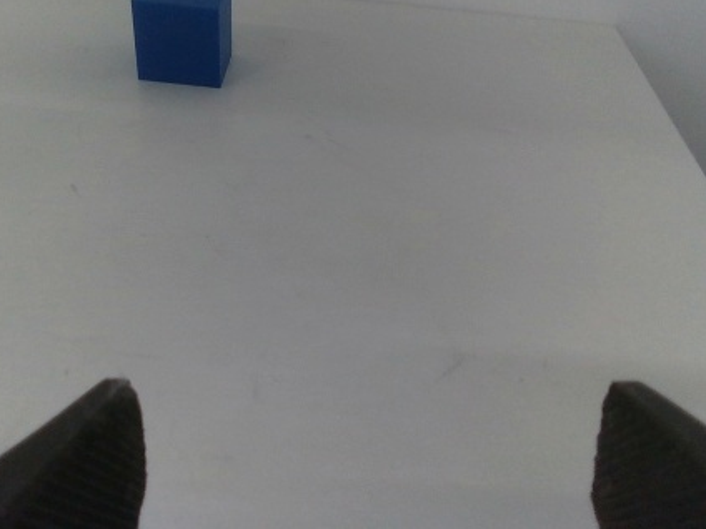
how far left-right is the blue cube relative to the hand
left 9.7 cm

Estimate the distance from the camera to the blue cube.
~44.1 cm

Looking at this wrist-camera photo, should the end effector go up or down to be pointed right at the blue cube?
up

